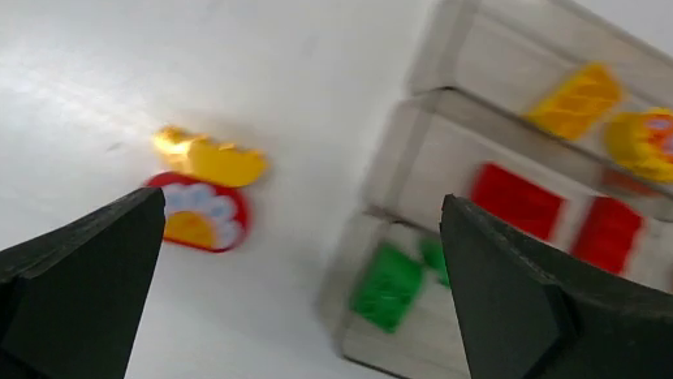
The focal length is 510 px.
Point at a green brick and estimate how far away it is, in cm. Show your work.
Location: (391, 285)
Edges: (370, 321), (406, 256)
Apparent size = √((406 - 370)² + (321 - 256)²) = 74 px
Physical size ≈ 4.6 cm
Distance from the camera = focal length · physical size / apparent size = 510 · 4.6 / 74 = 31.7 cm
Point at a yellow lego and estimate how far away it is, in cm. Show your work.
Location: (590, 91)
Edges: (560, 86), (592, 124)
Apparent size = √((592 - 560)² + (124 - 86)²) = 50 px
Physical size ≈ 3.5 cm
Distance from the camera = focal length · physical size / apparent size = 510 · 3.5 / 50 = 35.7 cm
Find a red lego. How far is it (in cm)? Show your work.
Location: (512, 198)
Edges: (476, 181), (555, 220)
Apparent size = √((555 - 476)² + (220 - 181)²) = 88 px
Physical size ≈ 6.1 cm
Distance from the camera = focal length · physical size / apparent size = 510 · 6.1 / 88 = 35.4 cm
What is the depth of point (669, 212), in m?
0.373
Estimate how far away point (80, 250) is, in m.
0.100
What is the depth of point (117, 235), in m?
0.118
